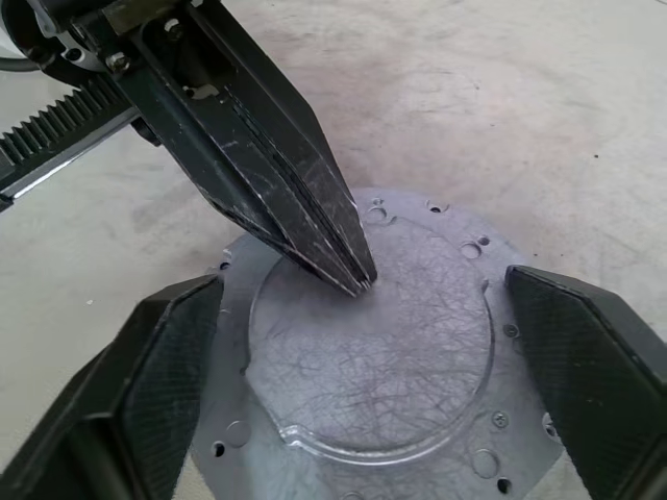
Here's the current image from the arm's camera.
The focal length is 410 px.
### distance from camera to the lid at (374, 338)?
A) 4 cm B) 9 cm C) 7 cm D) 14 cm
B

### So how far away from us is the motor housing at (474, 458) in this picture?
A) 11 cm B) 8 cm
B

### Which has more distance from the camera: pixel (148, 95) or pixel (24, 229)?
A) pixel (24, 229) B) pixel (148, 95)
A

### which one closer to camera, pixel (245, 397) or pixel (128, 184)?
A) pixel (128, 184) B) pixel (245, 397)
B

### Find the real distance, not the image one, between the lid at (374, 338) and pixel (245, 397).
A) 1 cm B) 3 cm C) 6 cm D) 2 cm
B

### What's the distance to pixel (311, 130) from the camera position?
A) 10 cm B) 19 cm C) 68 cm D) 36 cm
A

### Pixel (384, 373) is how far from the camera?
A) 3 cm B) 9 cm C) 5 cm
B

